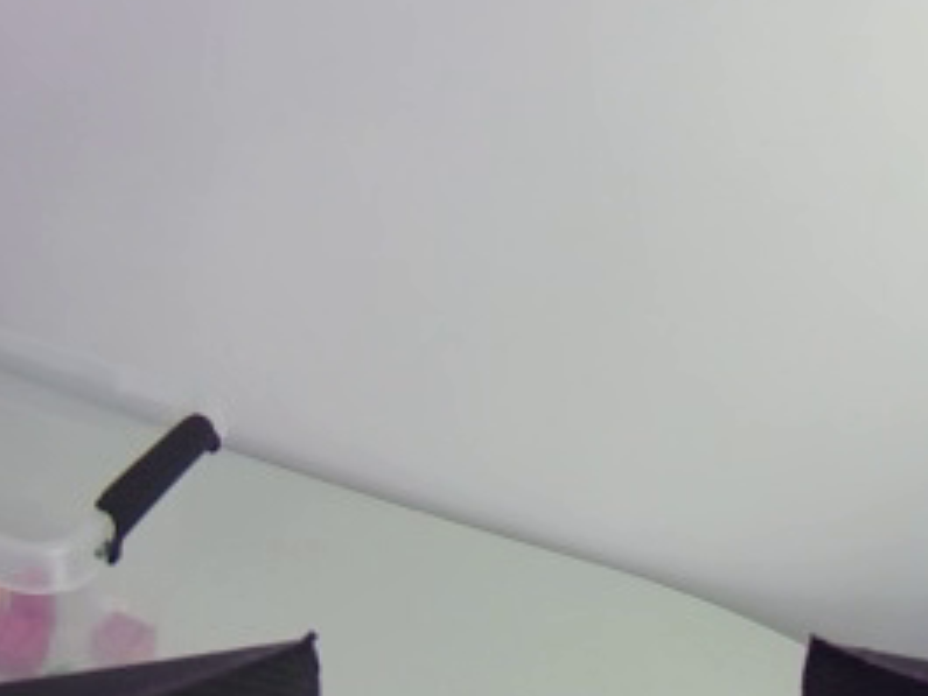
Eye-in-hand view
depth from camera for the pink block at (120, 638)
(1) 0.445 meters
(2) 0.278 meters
1
